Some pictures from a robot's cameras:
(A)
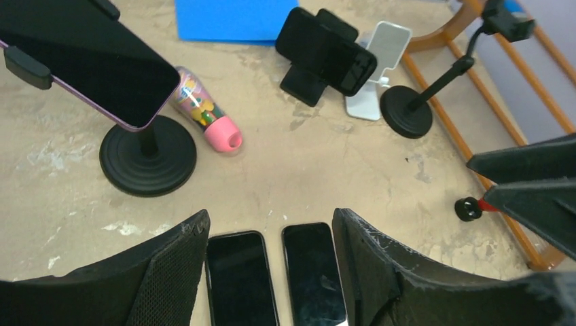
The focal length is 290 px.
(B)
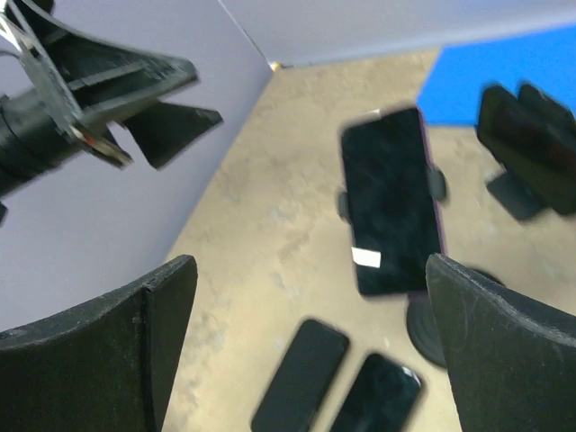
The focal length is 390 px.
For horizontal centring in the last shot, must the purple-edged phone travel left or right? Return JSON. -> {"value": "left"}
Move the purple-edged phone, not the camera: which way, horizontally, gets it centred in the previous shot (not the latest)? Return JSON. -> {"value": "right"}
